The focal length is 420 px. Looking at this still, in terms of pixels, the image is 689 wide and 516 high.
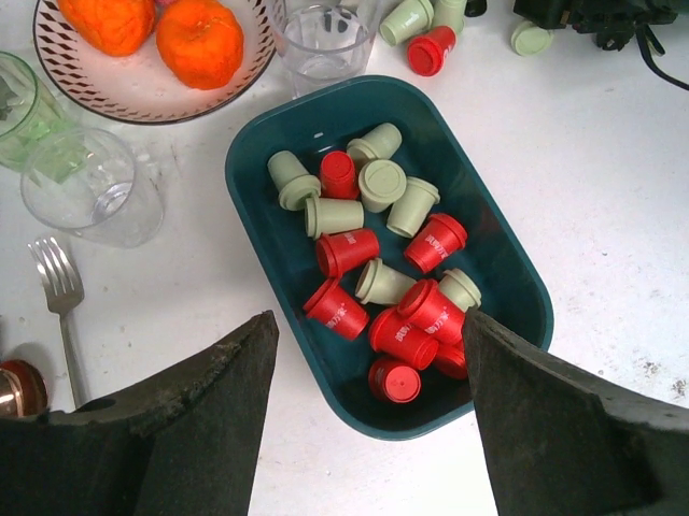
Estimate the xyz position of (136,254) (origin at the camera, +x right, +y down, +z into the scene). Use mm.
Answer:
(-167, -4, 336)

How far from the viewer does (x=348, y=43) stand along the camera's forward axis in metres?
0.367

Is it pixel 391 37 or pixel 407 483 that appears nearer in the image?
pixel 407 483

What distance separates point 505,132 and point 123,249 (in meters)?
0.344

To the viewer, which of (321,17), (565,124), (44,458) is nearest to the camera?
(44,458)

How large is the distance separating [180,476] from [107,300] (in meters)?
0.297

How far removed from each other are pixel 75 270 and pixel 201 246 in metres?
0.099

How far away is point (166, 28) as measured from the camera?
0.326 meters

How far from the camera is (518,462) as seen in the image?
0.095m

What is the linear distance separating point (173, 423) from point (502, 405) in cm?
7.6

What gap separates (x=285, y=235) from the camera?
0.343 metres

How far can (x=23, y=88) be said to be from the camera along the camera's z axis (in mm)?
308

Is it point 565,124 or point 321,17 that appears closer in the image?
point 321,17

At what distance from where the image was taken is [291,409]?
1.028ft

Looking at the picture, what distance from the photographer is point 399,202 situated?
0.330 meters

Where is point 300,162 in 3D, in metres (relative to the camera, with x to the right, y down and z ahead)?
(-0.035, -0.077, 0.336)

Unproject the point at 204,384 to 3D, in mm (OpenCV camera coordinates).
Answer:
(-29, 25, 85)

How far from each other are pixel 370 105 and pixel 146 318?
242 mm

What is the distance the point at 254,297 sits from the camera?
1.091ft

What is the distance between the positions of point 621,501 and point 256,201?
0.317m

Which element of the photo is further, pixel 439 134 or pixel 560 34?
pixel 560 34

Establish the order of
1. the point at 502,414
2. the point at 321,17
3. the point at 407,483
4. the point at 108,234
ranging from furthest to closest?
the point at 321,17
the point at 407,483
the point at 108,234
the point at 502,414

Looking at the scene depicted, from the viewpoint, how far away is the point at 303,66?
312mm
